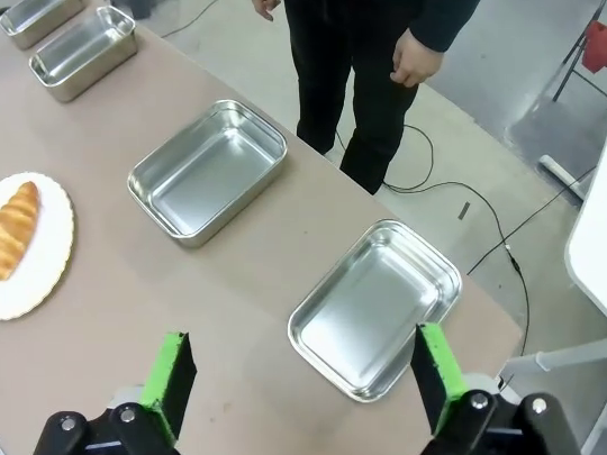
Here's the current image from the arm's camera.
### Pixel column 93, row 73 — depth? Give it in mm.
572 mm from the camera.

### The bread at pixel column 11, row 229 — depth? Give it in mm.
447 mm from the camera.

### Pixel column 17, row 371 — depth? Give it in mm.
415 mm from the camera.

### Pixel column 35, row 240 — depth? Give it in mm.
477 mm from the camera.

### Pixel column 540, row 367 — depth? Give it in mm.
897 mm from the camera.

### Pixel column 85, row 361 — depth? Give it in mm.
430 mm from the camera.

